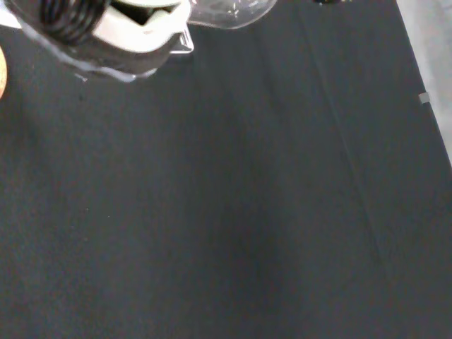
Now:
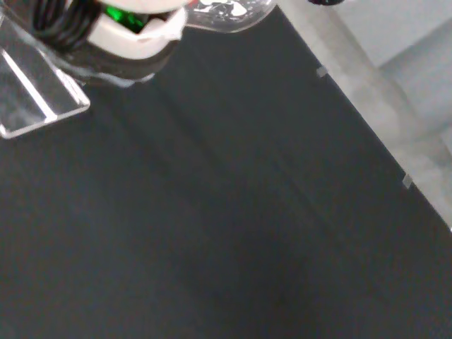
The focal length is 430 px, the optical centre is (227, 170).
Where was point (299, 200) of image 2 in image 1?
[362, 223]
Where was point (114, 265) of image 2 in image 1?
[164, 220]
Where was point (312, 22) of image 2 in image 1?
[428, 44]
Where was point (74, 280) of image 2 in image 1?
[123, 221]
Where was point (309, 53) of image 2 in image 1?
[419, 74]
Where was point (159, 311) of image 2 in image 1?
[192, 283]
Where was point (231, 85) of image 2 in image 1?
[333, 79]
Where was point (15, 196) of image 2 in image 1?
[94, 115]
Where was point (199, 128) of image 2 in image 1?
[288, 111]
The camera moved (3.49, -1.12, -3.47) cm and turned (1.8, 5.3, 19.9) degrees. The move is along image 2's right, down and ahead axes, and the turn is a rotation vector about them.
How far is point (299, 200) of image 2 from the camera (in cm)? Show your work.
Same point in image 1: (362, 223)
Lens distortion: small
With the camera's turn undone = (362, 223) rotated by (-1.8, -5.3, -19.9) degrees = (332, 194)
Shift in x = 332 - 299 = 33 px
Pixels from centre = 332 - 227 = 105 px
Depth = (focal length * move right - pixels from centre * move ahead) / shift = (430 * 3.49 - 105 * (-3.47)) / 33 = (1500.7 - (-364.35)) / 33 = 1865.05 / 33 = 56.5 cm
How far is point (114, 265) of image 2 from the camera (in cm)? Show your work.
Same point in image 1: (164, 220)
Lens distortion: small
With the camera's turn undone = (164, 220) rotated by (-1.8, -5.3, -19.9) degrees = (147, 260)
Shift in x = 147 - 114 = 33 px
Pixels from centre = 147 - 227 = -80 px
Depth = (focal length * move right - pixels from centre * move ahead) / shift = (430 * 3.49 - (-80) * (-3.47)) / 33 = (1500.7 - 277.6) / 33 = 1223.1 / 33 = 37.1 cm
